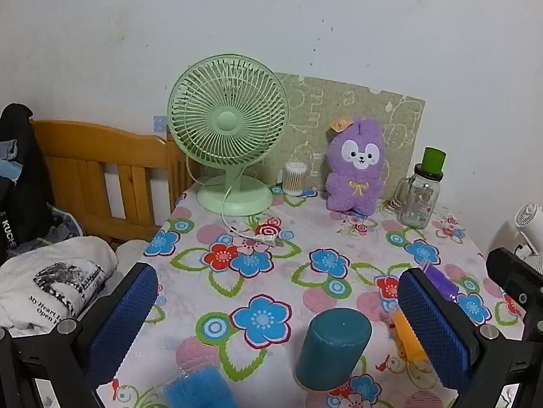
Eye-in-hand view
Would the gripper, opening to 10in, be too small for the purple plush toy at (355, 152)? True or false? false
Someone wants to drag the green desk fan at (227, 105) to the green lid at (433, 158). Do they drag it right or left in the picture? right
If the green desk fan at (227, 105) were picked up and set down at the purple plush toy at (355, 152), which way would it have moved across the image: left or right? right
